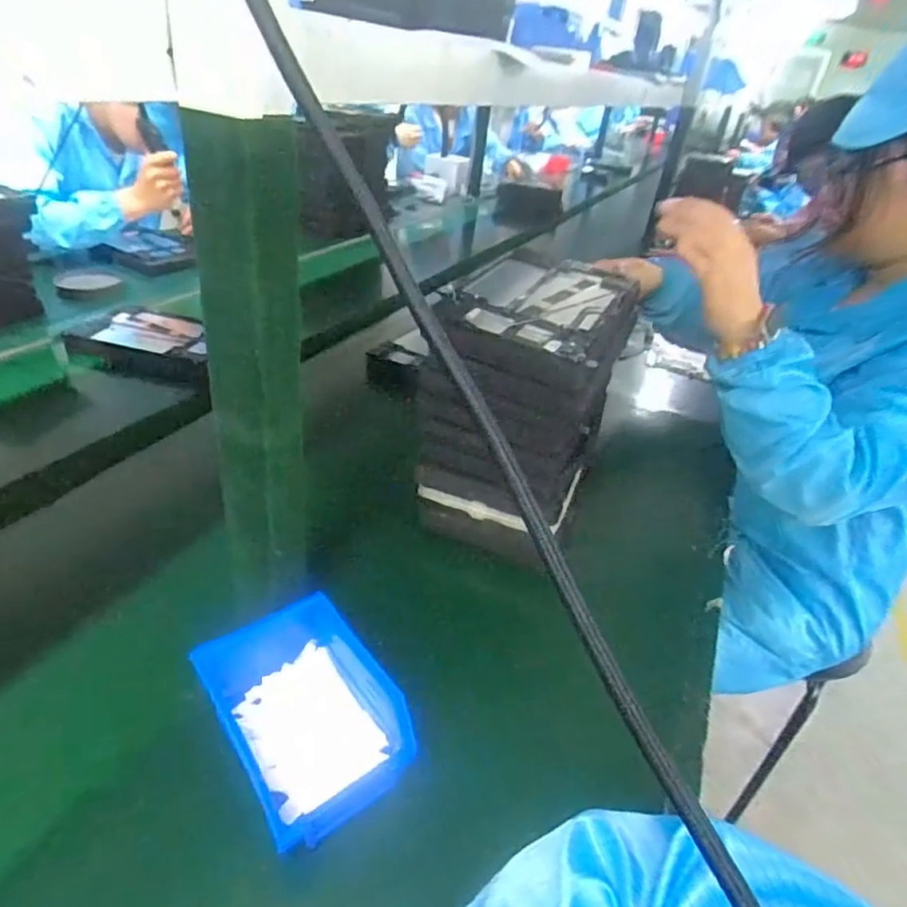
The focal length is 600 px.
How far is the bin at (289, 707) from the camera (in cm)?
44.7
